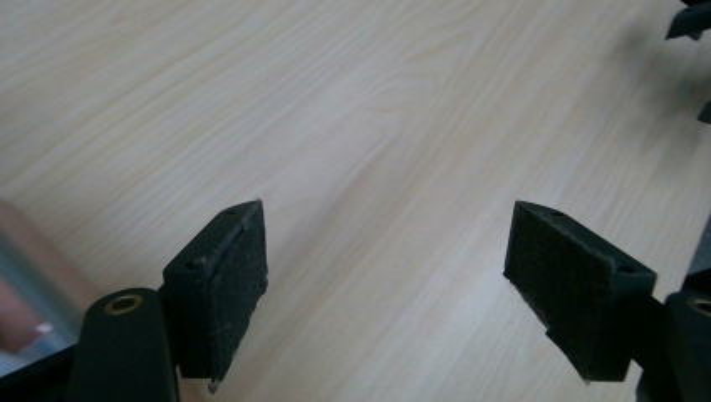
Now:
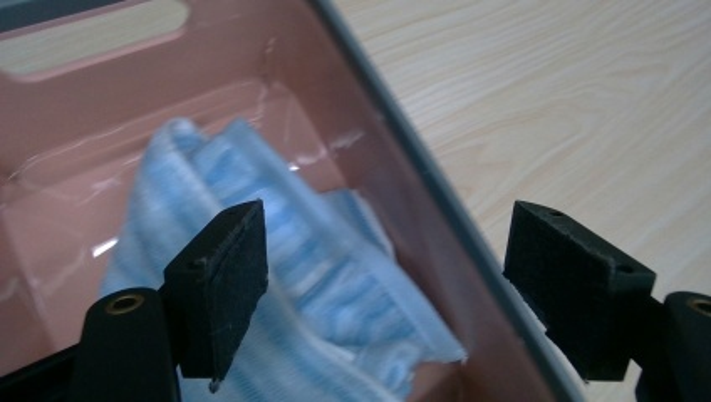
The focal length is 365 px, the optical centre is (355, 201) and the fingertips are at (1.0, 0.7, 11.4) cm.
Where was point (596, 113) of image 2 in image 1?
[400, 108]
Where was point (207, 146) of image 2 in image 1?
out of view
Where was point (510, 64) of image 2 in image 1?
[292, 82]
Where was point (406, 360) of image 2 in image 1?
out of view
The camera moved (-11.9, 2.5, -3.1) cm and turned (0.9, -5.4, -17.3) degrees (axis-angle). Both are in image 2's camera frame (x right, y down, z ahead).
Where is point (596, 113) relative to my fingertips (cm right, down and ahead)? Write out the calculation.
Match in image 1: (400, 108)
Lens distortion: small
Corrected for the turn = (400, 108) rotated by (-0.9, 5.4, 17.3) degrees = (460, 135)
Parallax in x = 460 − 596 = -136 px
Pixels from centre = 460 − 355 = 105 px
Depth = (focal length × move right − pixels from centre × move ahead) ÷ parallax = (365 × (-11.9) − 105 × (-3.1)) ÷ (-136) = (-4343.5 − (-325.5)) ÷ (-136) = -4018 ÷ (-136) = 29.5 cm
Right of the camera ≈ 19.6 cm
Down from the camera ≈ -7.2 cm
From the fingertips = (right, down, depth) − fingertips = (19.6, -7.2, 29.5) − (1.0, 0.7, 11.4) = (18.6, -7.9, 18.1) cm
Between the fingers? no
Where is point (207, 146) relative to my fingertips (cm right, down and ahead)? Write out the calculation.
Match in image 1: out of view, so can't triangulate
Depth ≈ 20.2 cm
Right of the camera = (x − centre x) × depth ÷ focal length = (207 − 355) × 20.2 ÷ 365 = -8.2 cm
Down from the camera = (y − centre y) × depth ÷ focal length = (146 − 201) × 20.2 ÷ 365 = -3.0 cm
From the fingertips = (right, down, depth) − fingertips = (-8.2, -3.0, 20.2) − (1.0, 0.7, 11.4) = (-9.2, -3.7, 8.8) cm
Between the fingers? no
